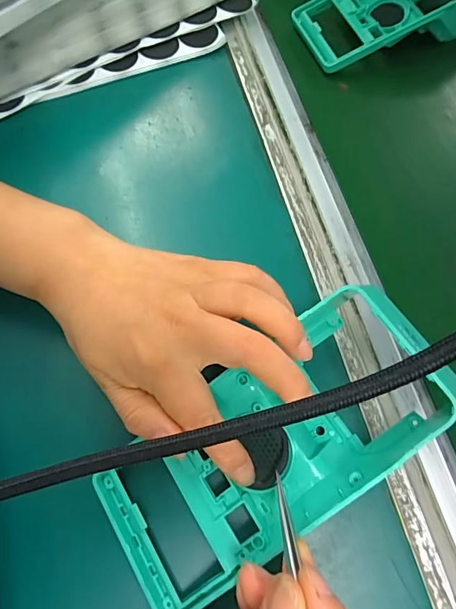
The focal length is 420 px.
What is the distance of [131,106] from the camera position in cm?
34.2

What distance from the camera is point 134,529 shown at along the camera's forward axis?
225 millimetres

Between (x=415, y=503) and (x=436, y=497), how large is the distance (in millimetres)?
12

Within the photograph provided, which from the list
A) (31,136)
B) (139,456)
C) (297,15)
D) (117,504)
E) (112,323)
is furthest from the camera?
(297,15)

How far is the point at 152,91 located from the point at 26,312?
21.0cm

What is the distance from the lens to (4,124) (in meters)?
0.324

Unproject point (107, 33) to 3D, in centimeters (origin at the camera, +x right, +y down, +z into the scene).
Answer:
(-9.8, -22.1, 32.8)

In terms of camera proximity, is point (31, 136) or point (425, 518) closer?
point (425, 518)

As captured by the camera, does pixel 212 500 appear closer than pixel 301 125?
Yes

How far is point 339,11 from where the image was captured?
363 millimetres

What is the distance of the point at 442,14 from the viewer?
33.1cm

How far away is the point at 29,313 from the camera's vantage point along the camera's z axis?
0.903 feet

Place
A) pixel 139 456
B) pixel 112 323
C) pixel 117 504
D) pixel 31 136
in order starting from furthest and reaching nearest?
pixel 31 136
pixel 117 504
pixel 112 323
pixel 139 456

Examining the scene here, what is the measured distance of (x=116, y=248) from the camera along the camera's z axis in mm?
232

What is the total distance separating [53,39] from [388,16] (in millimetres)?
290

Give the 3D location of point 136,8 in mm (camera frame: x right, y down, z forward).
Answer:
(-75, -243, 328)

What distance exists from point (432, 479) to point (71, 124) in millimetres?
355

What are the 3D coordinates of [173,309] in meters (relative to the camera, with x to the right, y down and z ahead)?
(-0.027, 0.002, 0.208)

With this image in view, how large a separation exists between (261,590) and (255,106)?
1.047ft

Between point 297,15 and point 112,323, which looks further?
point 297,15

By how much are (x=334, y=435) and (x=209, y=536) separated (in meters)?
0.081

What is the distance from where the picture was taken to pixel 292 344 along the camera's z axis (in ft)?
0.663

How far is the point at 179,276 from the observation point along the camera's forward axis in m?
0.224
